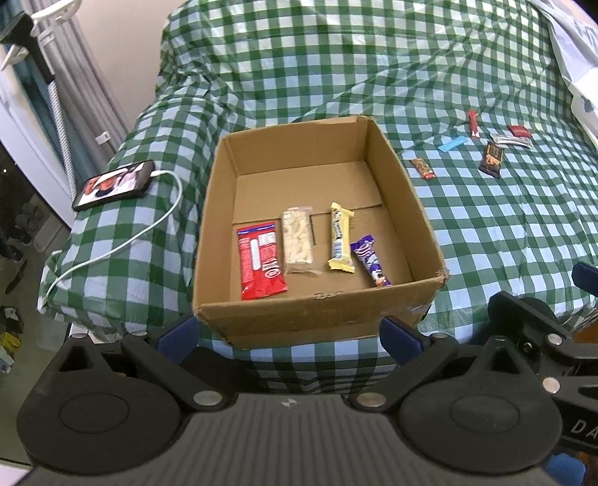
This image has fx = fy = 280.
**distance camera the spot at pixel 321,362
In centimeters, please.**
35.8 cm

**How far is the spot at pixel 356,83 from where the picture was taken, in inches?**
23.6 in

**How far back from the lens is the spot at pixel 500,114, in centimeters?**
56.8 cm

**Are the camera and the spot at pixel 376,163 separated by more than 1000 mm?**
No

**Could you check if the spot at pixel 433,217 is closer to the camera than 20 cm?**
No

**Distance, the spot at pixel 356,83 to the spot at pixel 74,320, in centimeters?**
76.4 cm

